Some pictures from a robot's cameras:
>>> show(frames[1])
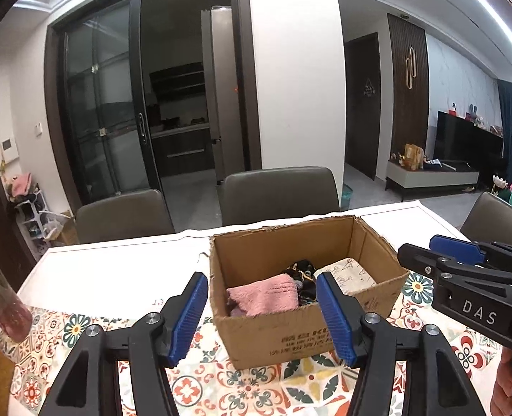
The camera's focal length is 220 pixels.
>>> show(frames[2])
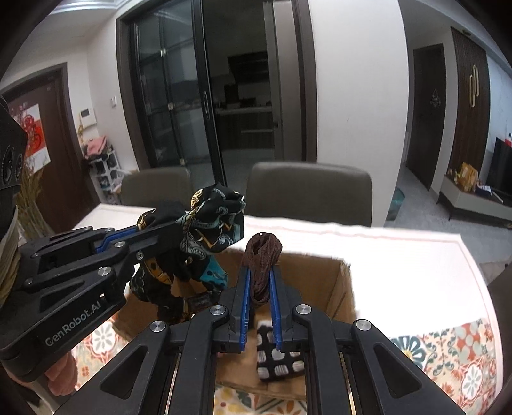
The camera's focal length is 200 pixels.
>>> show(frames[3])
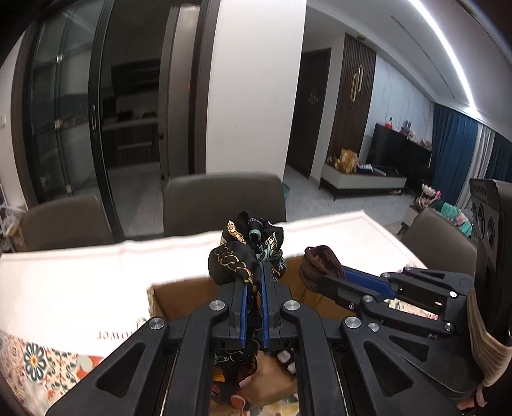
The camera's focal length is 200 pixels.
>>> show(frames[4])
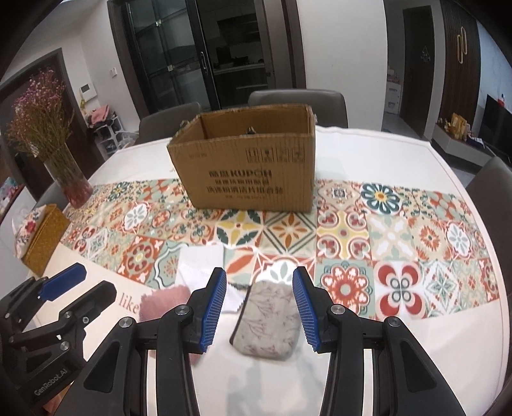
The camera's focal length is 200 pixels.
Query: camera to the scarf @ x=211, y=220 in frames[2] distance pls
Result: 14.4cm, roughly.
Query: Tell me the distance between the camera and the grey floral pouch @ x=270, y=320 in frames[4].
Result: Close to 22.0cm.
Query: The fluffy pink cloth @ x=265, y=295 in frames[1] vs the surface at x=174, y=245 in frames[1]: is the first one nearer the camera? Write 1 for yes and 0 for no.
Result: 1
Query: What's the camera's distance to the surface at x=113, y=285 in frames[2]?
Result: That's 6.4cm.
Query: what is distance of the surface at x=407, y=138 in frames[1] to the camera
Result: About 215.2cm from the camera.
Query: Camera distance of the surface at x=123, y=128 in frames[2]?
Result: Estimated at 134.5cm.
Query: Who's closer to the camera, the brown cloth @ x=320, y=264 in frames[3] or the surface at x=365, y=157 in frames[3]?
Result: It's the brown cloth @ x=320, y=264 in frames[3].
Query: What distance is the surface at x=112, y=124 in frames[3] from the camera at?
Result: I'd say 219.3cm.
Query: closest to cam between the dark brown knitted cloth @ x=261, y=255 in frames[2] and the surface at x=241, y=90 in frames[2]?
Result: The dark brown knitted cloth @ x=261, y=255 in frames[2] is nearer the lens.
